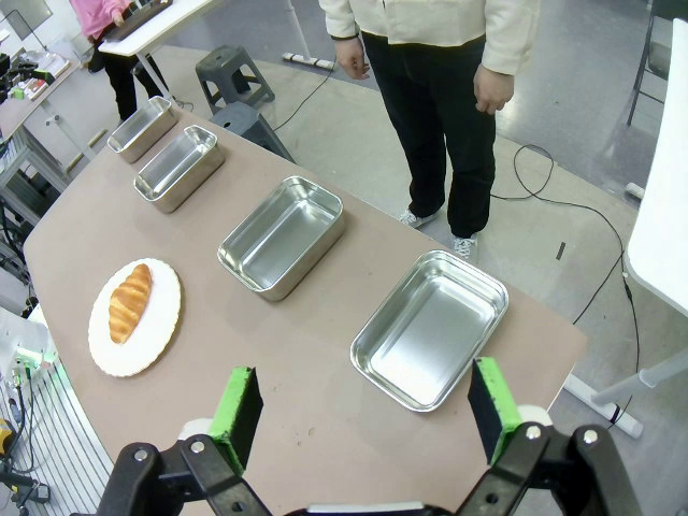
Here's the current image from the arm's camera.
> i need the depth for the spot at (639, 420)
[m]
Roughly 0.97 m from the viewpoint.
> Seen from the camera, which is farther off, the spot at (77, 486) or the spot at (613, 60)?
The spot at (613, 60).
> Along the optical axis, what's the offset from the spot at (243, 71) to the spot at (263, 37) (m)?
It's 0.45 m deeper.
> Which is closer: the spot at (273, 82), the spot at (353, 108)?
Looks like the spot at (353, 108).
